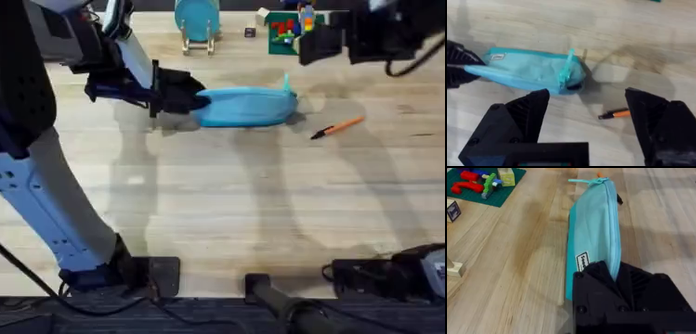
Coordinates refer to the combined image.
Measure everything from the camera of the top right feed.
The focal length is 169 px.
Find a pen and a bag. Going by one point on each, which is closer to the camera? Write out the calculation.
Pen: pixel (614, 114), depth ≈ 35.1 cm
Bag: pixel (524, 71), depth ≈ 29.6 cm
Depths: 29.6 < 35.1
Closer to the camera: bag
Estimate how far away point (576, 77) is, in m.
0.299
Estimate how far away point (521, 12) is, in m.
0.378
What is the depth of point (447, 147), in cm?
44.7
